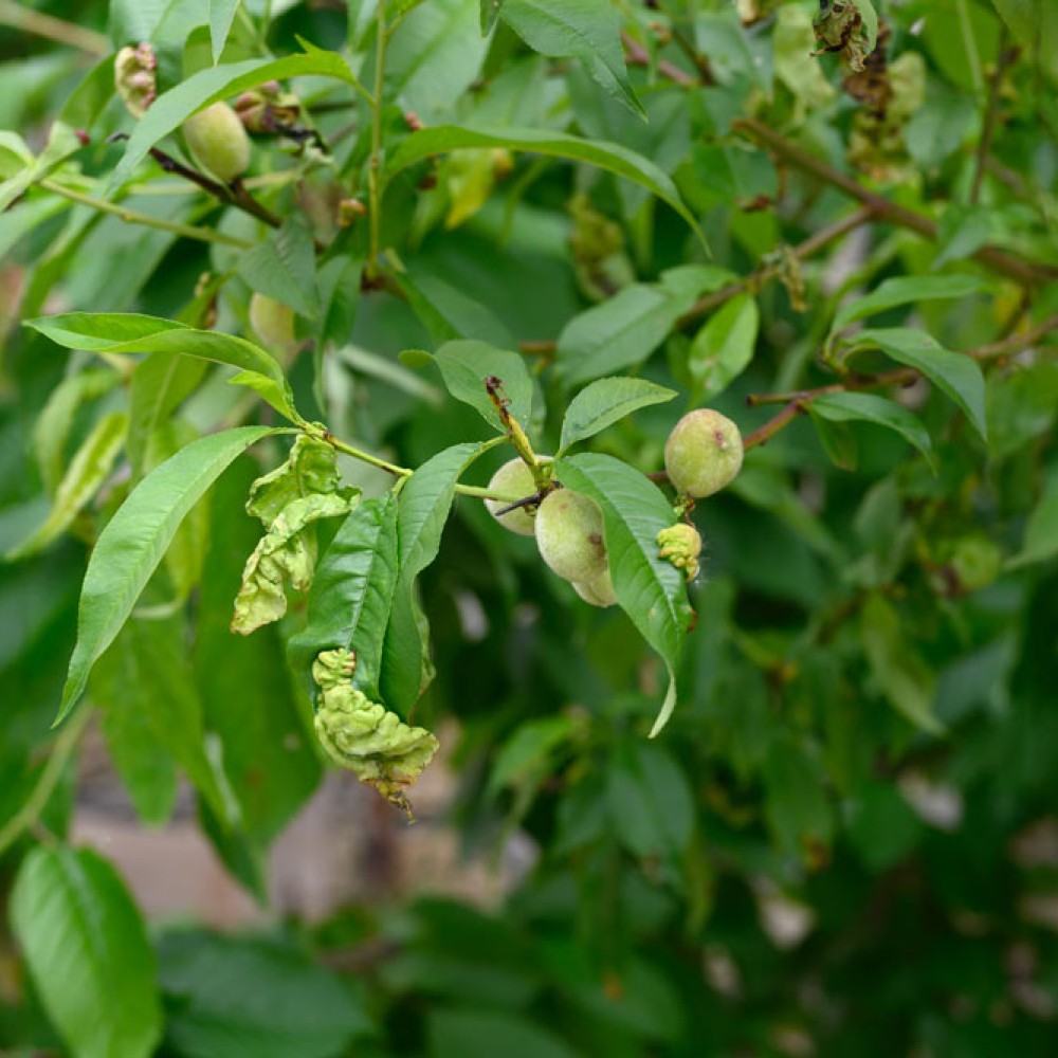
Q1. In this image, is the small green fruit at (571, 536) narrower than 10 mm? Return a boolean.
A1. False

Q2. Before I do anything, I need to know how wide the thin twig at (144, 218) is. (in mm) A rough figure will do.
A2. Approx. 4 mm.

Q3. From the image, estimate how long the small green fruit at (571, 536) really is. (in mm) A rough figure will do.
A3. Approx. 32 mm.

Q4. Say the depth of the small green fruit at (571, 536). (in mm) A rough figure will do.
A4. Approx. 702 mm.

